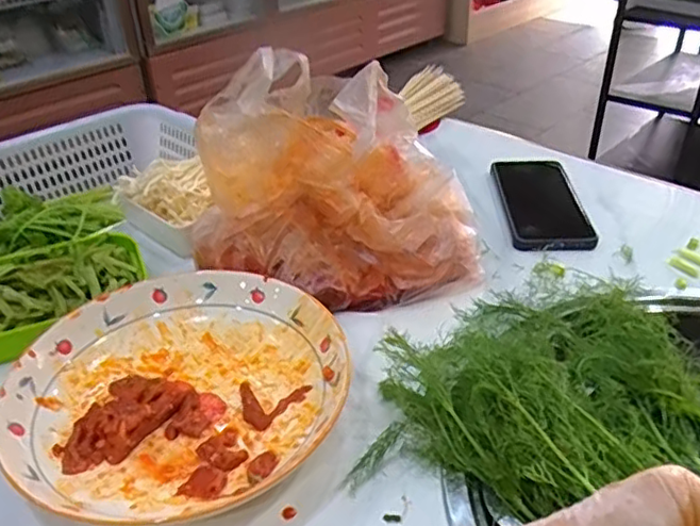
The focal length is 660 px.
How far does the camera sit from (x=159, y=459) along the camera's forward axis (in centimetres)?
42.2

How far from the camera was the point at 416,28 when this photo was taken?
268.2 cm

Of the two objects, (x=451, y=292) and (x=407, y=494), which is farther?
(x=451, y=292)

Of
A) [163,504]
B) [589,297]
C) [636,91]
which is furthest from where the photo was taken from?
[636,91]

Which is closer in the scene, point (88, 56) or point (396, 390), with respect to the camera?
point (396, 390)

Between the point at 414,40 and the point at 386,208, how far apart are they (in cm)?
229.9

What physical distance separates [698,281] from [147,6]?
1813 mm

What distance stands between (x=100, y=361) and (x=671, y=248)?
49.2 centimetres

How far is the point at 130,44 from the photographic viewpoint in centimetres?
202.3

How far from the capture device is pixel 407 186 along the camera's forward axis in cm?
57.0

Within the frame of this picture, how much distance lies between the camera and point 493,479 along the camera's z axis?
0.398m

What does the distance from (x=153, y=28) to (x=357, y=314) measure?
1742 mm

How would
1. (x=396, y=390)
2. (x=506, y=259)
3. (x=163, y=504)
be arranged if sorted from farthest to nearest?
1. (x=506, y=259)
2. (x=396, y=390)
3. (x=163, y=504)

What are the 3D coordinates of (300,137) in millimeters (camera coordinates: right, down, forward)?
(-38, -95, 500)

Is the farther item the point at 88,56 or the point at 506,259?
the point at 88,56

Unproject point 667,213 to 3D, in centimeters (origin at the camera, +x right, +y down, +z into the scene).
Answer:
(30.8, -4.8, 63.9)

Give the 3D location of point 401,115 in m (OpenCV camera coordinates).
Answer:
(0.045, -0.128, 0.573)

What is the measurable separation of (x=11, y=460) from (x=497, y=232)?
1.452 feet

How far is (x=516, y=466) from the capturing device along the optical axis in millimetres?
394

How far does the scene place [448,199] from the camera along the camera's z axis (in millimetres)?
550

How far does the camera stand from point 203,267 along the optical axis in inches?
21.12

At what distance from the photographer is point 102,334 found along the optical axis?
50.0cm

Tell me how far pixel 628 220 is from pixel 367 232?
26.6 cm
